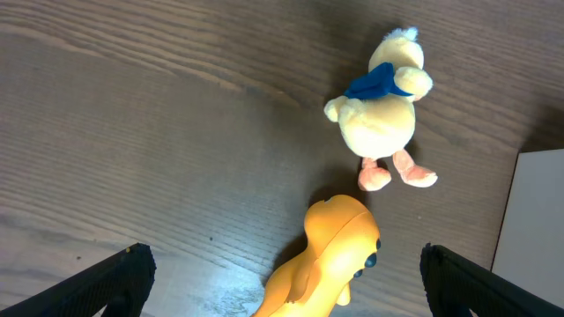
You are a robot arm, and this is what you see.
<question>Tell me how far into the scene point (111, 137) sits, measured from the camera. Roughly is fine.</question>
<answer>30 cm, roughly.</answer>
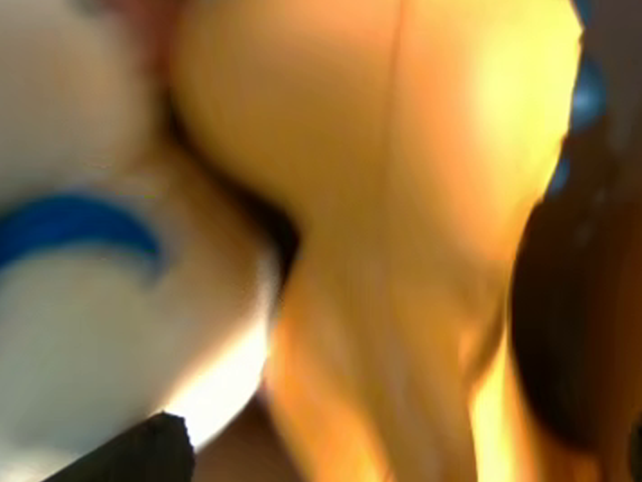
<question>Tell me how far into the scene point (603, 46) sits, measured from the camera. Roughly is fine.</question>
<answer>15 cm, roughly.</answer>
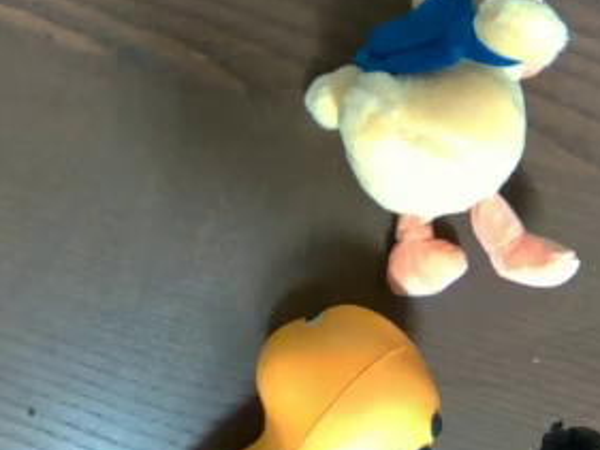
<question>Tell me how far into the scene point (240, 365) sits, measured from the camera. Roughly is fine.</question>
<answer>29 cm, roughly.</answer>
